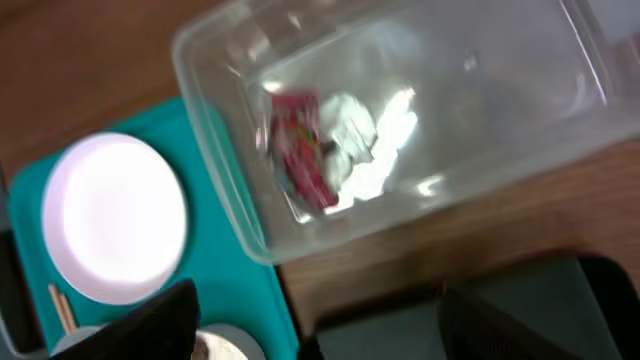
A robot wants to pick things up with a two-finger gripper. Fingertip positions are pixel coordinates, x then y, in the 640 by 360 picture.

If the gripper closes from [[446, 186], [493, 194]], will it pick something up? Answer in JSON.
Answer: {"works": false, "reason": "slips"}

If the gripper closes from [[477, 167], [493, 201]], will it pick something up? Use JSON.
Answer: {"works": true}

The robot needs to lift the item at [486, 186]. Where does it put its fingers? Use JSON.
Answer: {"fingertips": [[466, 173], [480, 204]]}

